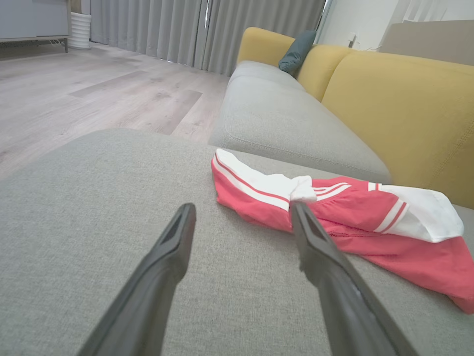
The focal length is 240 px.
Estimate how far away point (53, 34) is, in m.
2.160
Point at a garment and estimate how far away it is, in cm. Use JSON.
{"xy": [364, 214], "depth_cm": 28.7}
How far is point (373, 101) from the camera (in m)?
0.990
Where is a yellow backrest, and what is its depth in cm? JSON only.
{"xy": [456, 121], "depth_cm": 60.6}
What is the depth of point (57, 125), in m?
1.141
